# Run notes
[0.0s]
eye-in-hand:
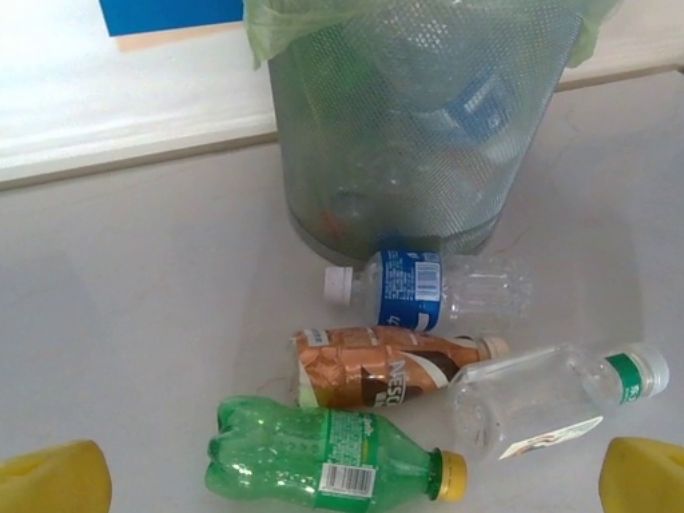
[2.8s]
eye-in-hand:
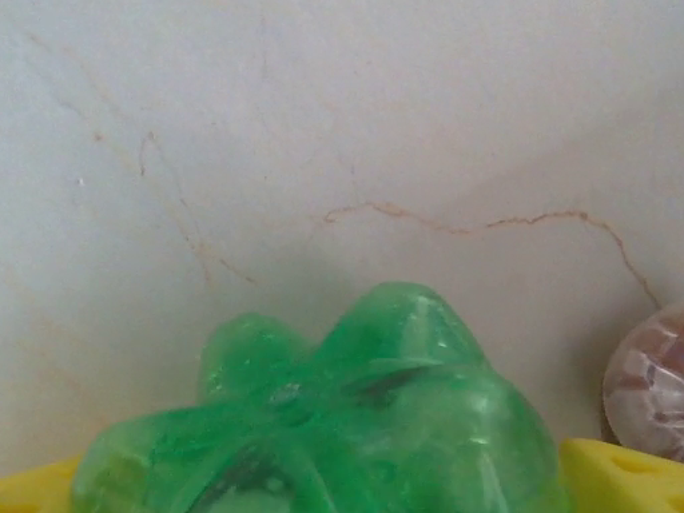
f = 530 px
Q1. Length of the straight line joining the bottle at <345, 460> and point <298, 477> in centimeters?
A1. 0.6 cm

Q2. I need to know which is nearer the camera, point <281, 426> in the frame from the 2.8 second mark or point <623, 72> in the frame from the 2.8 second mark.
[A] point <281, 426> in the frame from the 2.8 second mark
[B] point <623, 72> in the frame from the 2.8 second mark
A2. A

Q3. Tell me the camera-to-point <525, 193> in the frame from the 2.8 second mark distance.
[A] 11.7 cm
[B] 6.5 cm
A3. A

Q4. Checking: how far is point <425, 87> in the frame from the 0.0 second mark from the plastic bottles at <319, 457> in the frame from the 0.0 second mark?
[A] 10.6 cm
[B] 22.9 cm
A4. B

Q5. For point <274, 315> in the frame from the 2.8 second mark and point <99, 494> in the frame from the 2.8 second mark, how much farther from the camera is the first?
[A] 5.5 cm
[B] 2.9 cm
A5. B

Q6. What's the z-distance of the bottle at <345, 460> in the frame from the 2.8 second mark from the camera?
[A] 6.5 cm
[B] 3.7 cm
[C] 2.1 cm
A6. A

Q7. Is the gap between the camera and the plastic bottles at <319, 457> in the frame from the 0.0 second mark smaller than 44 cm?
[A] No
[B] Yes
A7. B

